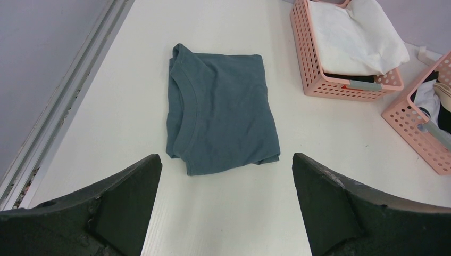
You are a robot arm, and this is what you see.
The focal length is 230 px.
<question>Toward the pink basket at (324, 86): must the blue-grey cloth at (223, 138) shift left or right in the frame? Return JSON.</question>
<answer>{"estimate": "right"}</answer>
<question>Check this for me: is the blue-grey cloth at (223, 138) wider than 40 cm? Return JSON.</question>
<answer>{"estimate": false}</answer>
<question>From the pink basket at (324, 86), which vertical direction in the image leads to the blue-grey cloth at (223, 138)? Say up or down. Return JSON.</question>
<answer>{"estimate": "down"}</answer>
